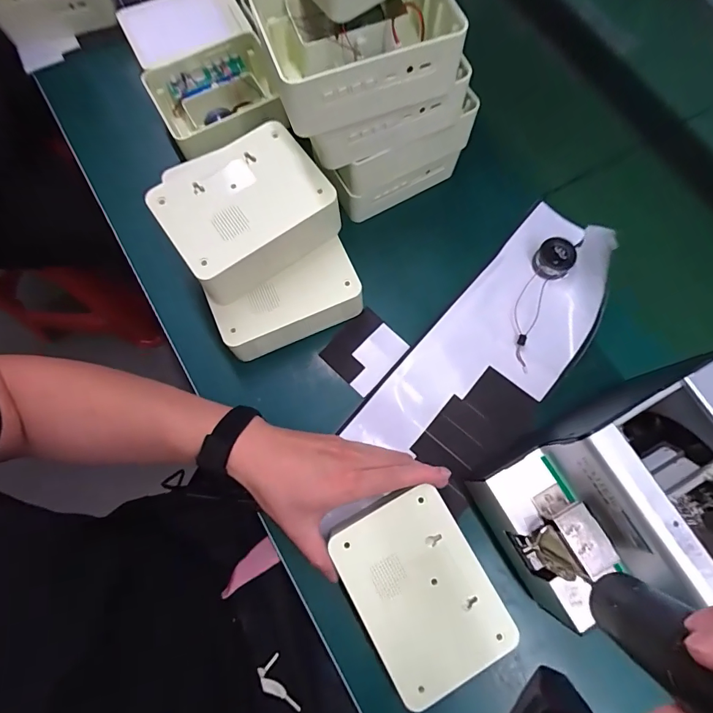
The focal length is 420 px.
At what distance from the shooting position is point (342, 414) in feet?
1.406

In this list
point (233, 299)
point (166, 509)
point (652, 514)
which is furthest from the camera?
point (166, 509)

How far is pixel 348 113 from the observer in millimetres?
329

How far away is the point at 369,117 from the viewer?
13.53 inches

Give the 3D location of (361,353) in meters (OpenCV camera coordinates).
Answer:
(0.005, -0.003, 0.440)

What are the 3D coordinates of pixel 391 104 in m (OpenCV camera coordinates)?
(0.028, -0.201, 0.339)

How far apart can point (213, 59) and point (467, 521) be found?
0.583 m

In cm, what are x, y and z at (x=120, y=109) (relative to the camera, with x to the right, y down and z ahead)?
(-28.5, -29.8, 51.3)

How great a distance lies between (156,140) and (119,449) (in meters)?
0.362

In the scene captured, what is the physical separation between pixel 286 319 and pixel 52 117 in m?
0.450

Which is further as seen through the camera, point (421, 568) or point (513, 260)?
point (513, 260)

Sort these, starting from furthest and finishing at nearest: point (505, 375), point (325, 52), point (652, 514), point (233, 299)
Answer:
1. point (505, 375)
2. point (233, 299)
3. point (325, 52)
4. point (652, 514)

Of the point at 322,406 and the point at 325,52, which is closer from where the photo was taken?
the point at 325,52

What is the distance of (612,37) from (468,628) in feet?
2.557

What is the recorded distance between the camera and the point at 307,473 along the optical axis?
341 millimetres

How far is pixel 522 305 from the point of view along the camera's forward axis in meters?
0.450

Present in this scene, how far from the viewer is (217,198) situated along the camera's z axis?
1.202 feet

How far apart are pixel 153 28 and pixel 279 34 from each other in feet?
1.080

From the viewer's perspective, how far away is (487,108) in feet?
1.892

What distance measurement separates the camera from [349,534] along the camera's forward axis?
1.142 feet

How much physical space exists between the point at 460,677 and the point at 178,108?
632mm

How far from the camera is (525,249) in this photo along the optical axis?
0.463 metres

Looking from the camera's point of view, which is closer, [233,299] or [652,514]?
[652,514]
